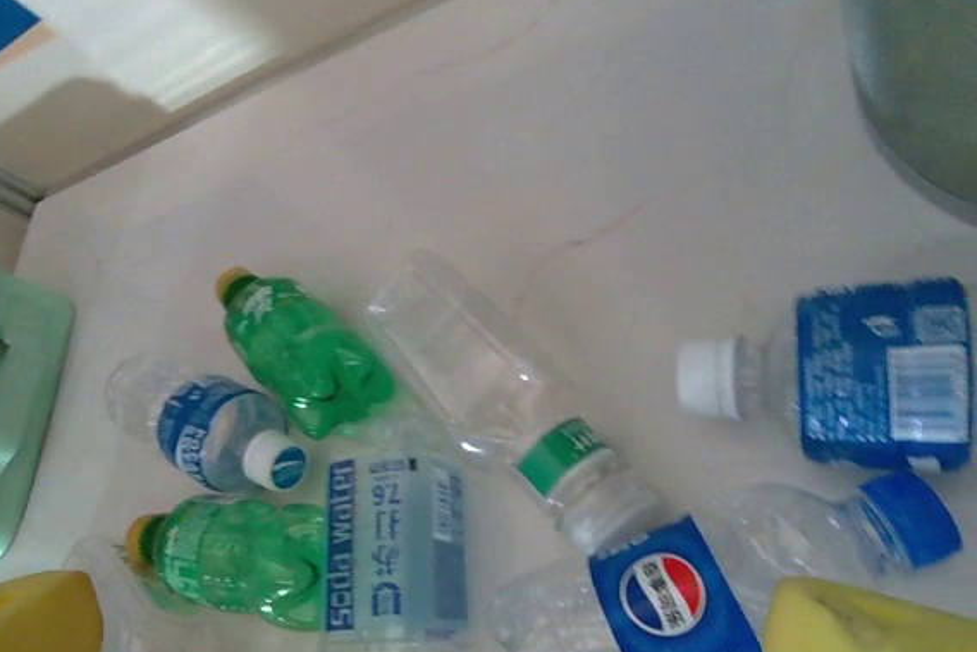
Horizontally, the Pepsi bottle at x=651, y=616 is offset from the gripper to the right.
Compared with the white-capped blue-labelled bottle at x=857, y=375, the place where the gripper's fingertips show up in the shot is lower.
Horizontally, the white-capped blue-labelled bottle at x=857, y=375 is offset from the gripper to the right.
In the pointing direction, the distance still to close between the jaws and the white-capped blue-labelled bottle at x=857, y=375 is 11.8 cm.
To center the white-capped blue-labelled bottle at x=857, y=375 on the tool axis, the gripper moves 13.3 cm to the right and 2.4 cm down.
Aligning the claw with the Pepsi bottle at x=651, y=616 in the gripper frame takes 7.3 cm to the right and 10.1 cm down.
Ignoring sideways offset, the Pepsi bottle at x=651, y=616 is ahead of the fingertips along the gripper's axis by 9.3 cm.
